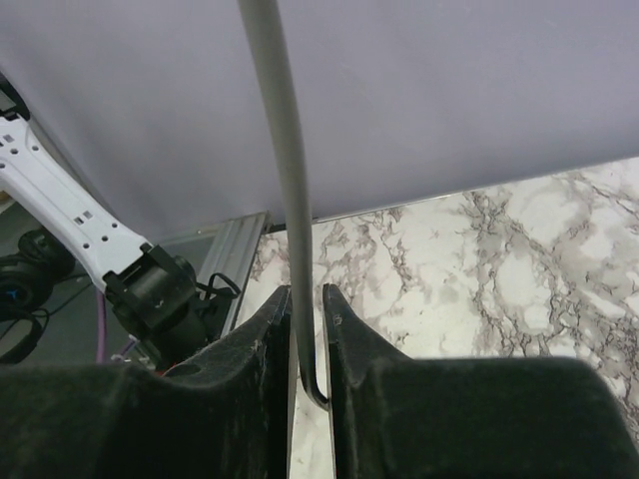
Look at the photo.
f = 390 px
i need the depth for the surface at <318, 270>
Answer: about 21.7 in
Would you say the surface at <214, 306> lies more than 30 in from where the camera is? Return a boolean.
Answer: false
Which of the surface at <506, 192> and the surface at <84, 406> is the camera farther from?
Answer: the surface at <506, 192>
